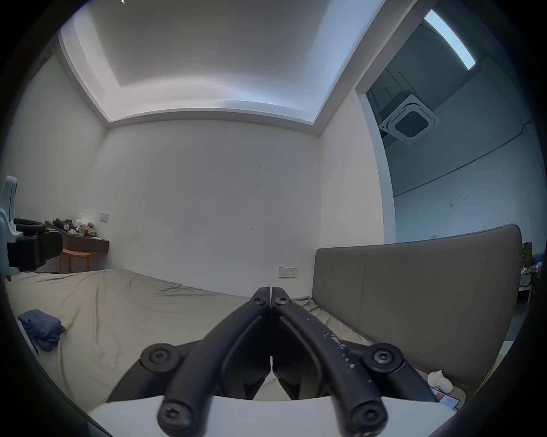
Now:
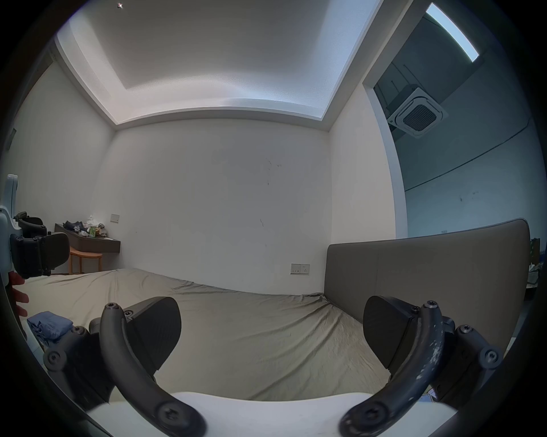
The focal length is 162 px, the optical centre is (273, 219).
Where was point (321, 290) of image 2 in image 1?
[309, 294]
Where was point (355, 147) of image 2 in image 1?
[346, 152]
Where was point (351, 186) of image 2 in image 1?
[340, 191]
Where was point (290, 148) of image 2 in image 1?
[281, 151]
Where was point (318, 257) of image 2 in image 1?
[306, 261]
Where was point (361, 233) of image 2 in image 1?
[349, 237]
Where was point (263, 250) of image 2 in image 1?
[251, 253]
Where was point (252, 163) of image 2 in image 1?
[242, 166]
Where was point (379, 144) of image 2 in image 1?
[369, 149]
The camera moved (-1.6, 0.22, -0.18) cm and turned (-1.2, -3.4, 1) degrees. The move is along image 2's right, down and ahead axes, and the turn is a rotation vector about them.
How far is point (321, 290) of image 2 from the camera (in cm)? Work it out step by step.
In image 1: (309, 294)
Lens distortion: too large to triangulate
Estimated depth: about 142.3 cm
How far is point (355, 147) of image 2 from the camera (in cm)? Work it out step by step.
In image 1: (346, 152)
Lens distortion: too large to triangulate
Estimated depth: about 114.8 cm
